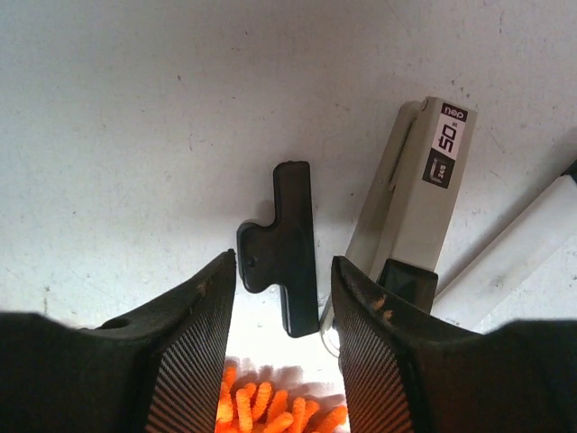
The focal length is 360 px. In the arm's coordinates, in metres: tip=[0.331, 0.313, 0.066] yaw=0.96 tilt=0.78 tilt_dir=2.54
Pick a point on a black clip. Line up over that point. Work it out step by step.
Black clip: pixel (277, 252)
Going straight down, the gripper lands at: (285, 243)
Offset right in the picture ≈ -0.004 m
Offset up in the picture ≈ -0.004 m
Picture right, in the arm's axes = (cos(yaw), sin(yaw)) = (cos(0.96), sin(0.96)) = (0.574, 0.819)
Picture up, in the arm's axes = (-sin(yaw), cos(yaw)) = (-0.819, 0.574)
Move = offset right × picture right + offset up × picture up = -0.004 × (0.574, 0.819) + (-0.004) × (-0.819, 0.574) = (0.001, -0.006) m
Target = tip + move = (0.331, 0.313) + (0.001, -0.006) = (0.332, 0.307) m
Length of the move = √(0.001² + (-0.006)²) = 0.006 m
Lined up before the move (within 0.02 m)? 0.006 < 0.02, so yes
